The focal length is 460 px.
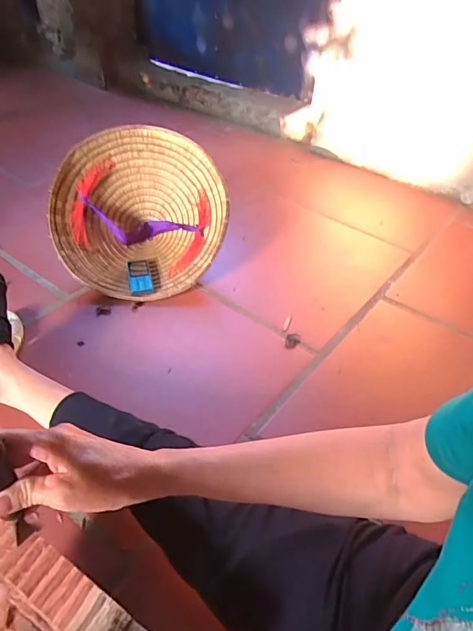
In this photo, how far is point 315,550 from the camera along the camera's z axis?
46.9cm

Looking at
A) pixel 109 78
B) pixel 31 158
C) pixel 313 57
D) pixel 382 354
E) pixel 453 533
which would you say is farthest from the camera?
pixel 109 78

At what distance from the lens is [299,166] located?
1.580 m

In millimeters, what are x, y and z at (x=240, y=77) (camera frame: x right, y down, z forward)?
(17, -985, 1911)

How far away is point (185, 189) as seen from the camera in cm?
111.0

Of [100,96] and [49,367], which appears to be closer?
[49,367]

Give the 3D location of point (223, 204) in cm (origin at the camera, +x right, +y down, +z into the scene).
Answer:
(-2.9, -25.1, 104.8)

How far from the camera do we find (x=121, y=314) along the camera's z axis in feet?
3.180

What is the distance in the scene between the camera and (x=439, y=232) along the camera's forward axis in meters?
1.319

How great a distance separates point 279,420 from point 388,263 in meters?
0.624

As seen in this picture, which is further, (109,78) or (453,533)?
(109,78)

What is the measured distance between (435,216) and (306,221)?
0.389 meters

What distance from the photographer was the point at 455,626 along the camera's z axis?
0.863ft

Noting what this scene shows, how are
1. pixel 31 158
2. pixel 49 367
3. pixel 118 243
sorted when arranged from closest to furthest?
pixel 49 367, pixel 118 243, pixel 31 158

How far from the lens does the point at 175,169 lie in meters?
1.091

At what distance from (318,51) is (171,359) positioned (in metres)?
1.426

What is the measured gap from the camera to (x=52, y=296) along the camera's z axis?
1.027 m

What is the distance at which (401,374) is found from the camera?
2.992 ft

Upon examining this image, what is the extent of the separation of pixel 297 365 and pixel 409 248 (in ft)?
1.871

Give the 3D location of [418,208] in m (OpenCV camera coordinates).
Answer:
(0.551, -0.323, 1.402)

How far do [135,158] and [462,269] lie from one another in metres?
0.893

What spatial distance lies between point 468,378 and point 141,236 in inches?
31.47

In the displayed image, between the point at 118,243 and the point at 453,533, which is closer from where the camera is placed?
the point at 453,533
